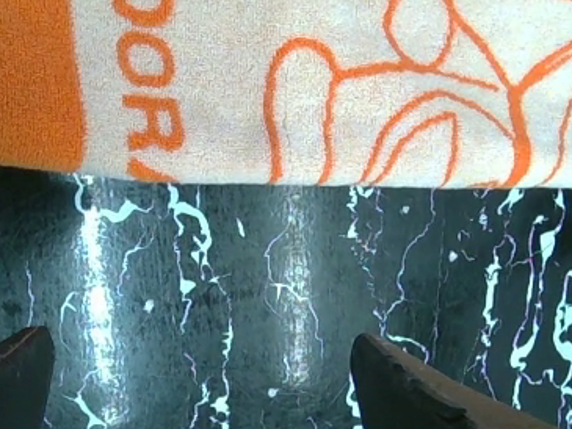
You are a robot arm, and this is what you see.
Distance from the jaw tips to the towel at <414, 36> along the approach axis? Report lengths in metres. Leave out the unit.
0.20
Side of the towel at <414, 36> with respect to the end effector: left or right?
right
